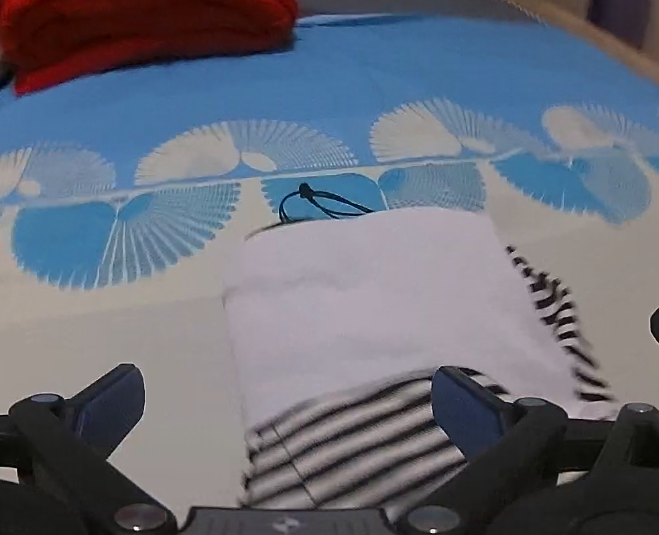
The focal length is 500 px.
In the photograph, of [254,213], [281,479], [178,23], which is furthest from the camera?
[178,23]

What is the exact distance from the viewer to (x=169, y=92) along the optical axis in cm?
75.6

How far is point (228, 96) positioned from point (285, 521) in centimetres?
76.6

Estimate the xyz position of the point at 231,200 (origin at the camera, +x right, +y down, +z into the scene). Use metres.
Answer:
(-0.108, -0.074, 0.543)

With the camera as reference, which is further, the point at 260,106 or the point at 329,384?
the point at 260,106

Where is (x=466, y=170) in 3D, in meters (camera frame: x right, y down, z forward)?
(0.174, -0.122, 0.609)

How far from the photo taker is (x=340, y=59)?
34.64 inches

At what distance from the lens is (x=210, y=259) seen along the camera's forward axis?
0.47 m

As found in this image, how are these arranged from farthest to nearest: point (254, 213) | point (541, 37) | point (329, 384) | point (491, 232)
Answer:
point (541, 37) → point (254, 213) → point (491, 232) → point (329, 384)

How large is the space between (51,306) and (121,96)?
0.48 m

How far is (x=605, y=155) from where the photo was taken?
0.67 meters

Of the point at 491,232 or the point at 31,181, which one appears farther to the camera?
the point at 31,181

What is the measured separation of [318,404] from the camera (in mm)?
287

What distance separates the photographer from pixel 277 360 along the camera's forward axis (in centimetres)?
31.6

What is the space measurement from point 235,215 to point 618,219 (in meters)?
0.46

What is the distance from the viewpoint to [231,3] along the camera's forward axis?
0.79 meters

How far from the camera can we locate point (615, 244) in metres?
0.51

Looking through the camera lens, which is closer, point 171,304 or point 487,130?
point 171,304

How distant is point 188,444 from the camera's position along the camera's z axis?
319mm

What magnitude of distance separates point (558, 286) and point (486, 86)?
0.55m

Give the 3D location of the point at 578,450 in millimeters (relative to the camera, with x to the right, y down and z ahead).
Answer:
(50, 36, 86)

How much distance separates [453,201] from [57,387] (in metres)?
0.45

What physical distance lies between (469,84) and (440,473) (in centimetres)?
73.6
